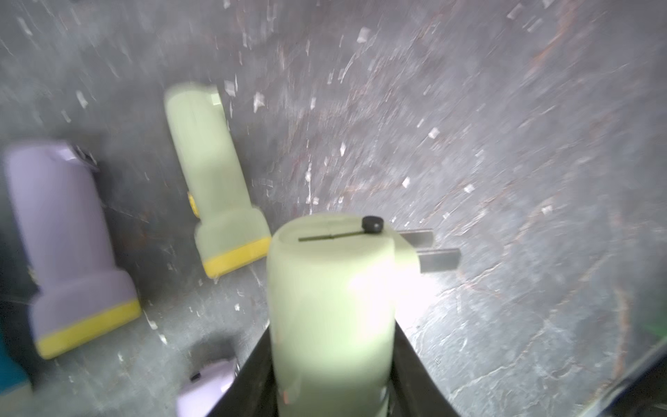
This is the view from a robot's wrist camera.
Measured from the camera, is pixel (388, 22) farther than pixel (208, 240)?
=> Yes
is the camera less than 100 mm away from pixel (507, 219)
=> No
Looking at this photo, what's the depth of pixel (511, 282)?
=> 210 mm
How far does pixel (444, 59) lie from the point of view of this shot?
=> 224 mm
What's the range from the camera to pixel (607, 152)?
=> 234 mm
